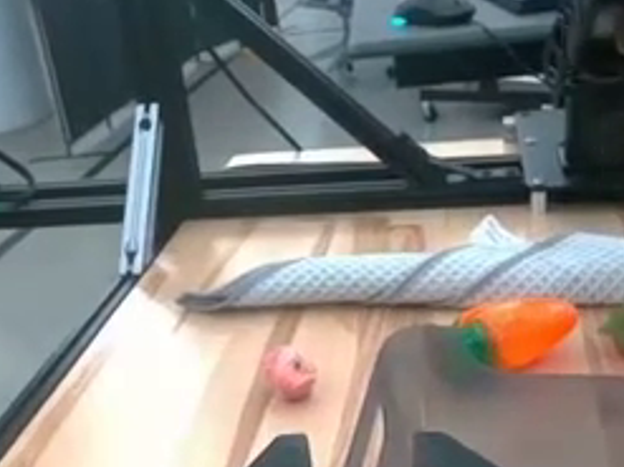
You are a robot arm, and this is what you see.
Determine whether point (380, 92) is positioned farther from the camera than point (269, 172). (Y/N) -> Y.
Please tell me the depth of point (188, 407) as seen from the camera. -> 46.5 centimetres.
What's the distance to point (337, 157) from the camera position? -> 82.2 centimetres.
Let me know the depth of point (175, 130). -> 71.2 centimetres.
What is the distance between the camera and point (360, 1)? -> 130.3 centimetres.
